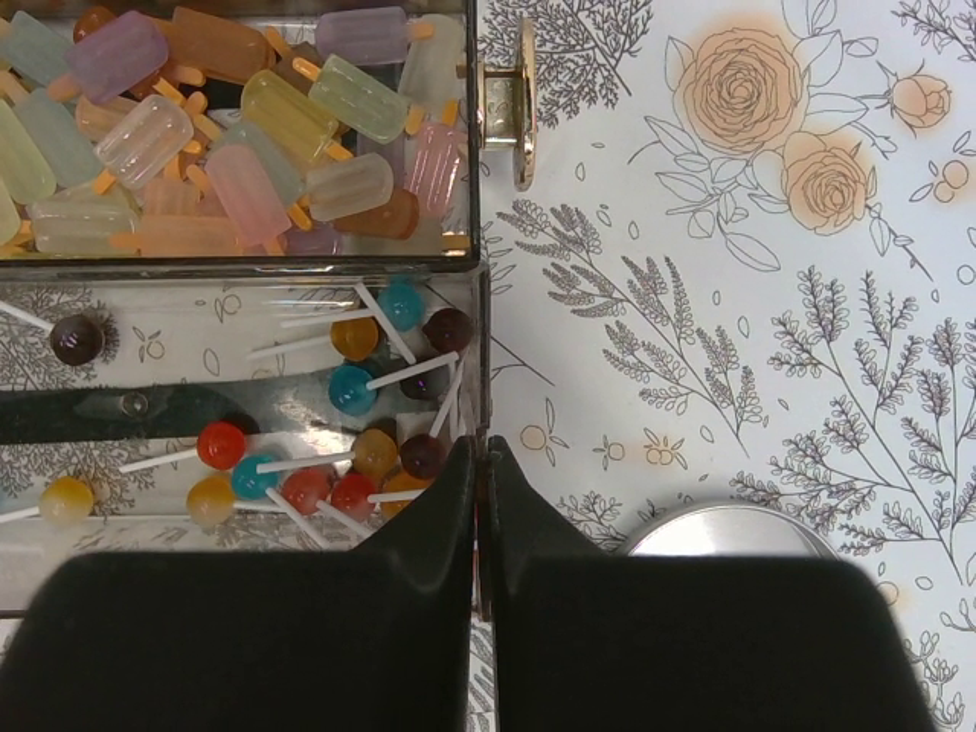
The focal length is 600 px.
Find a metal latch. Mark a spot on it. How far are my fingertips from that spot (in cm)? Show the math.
Where the fingertips would meet: at (482, 449), depth ≈ 14.9 cm
Metal latch: at (507, 90), depth ≈ 16.7 cm
Ahead = object depth - fingertip depth = 16.7 - 14.9 = 1.8 cm
Right of the fingertips ≈ 0.7 cm
Down from the fingertips ≈ -9.8 cm
Straight-line distance = √(ahead² + right² + down²) = √(1.8² + 0.7² + (-9.8)²) = 10.0 cm
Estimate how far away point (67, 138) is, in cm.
16.3
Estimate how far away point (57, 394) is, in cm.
18.9
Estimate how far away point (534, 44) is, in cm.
17.9
